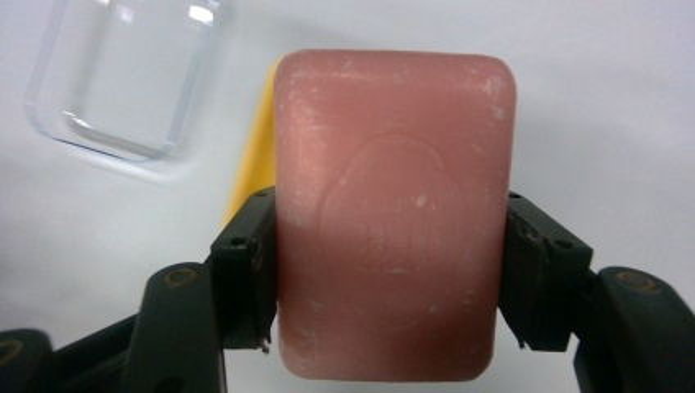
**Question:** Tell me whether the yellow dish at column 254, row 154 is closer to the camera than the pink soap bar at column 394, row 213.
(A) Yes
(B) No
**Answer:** B

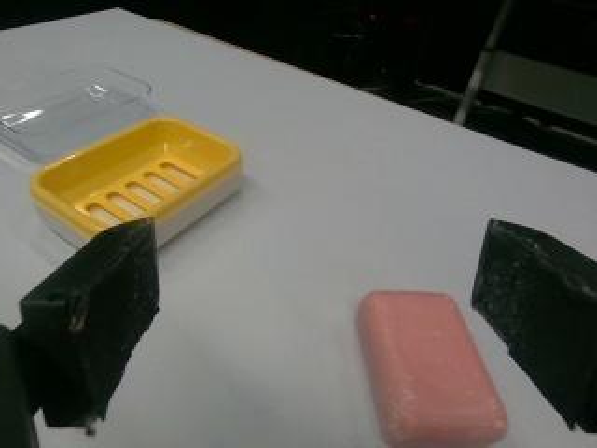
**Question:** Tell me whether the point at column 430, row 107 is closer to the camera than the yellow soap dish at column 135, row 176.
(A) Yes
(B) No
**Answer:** B

